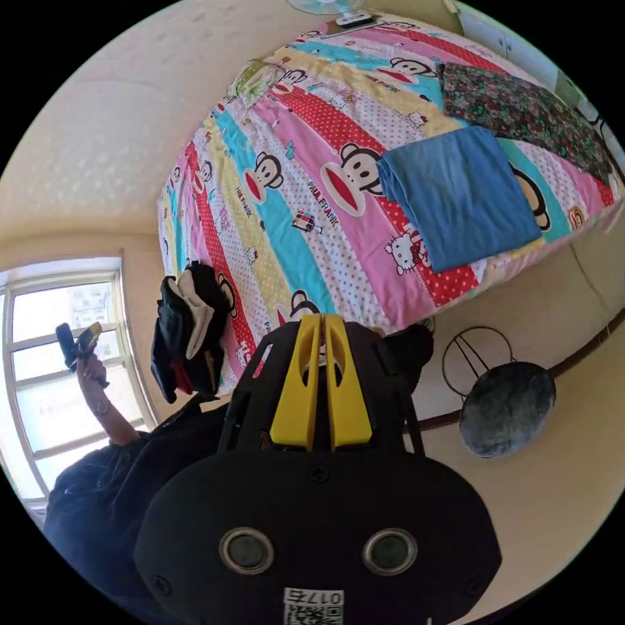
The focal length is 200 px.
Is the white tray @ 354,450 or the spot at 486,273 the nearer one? not found
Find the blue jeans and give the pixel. 461,194
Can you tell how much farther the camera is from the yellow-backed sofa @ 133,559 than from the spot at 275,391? no yellow-backed sofa visible
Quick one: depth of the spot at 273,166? approximately 52.7 centimeters
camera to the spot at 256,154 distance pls approximately 56.0 centimeters
